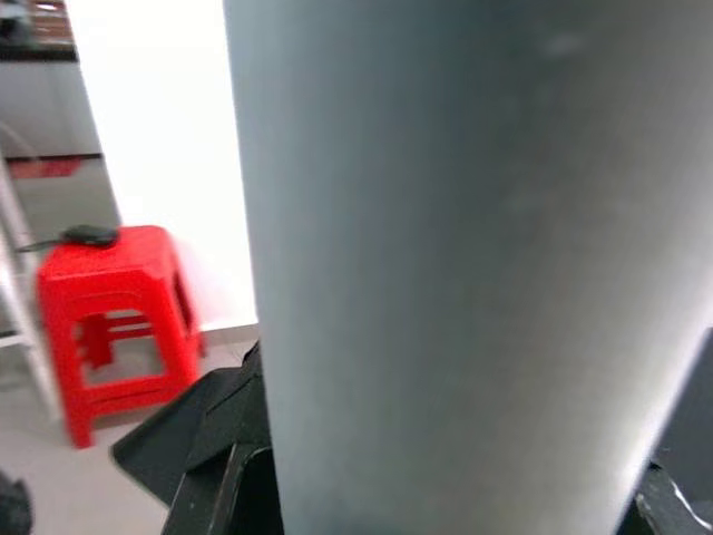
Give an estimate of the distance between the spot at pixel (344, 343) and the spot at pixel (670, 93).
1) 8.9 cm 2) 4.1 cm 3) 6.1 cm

2

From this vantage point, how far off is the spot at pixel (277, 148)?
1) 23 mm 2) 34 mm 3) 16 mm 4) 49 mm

4

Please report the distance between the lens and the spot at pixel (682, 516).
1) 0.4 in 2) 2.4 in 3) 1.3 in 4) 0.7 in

2

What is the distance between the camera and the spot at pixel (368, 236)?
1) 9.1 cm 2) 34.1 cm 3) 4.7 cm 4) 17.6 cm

3

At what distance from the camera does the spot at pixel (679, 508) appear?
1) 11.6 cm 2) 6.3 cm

2

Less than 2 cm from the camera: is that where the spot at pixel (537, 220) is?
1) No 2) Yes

1

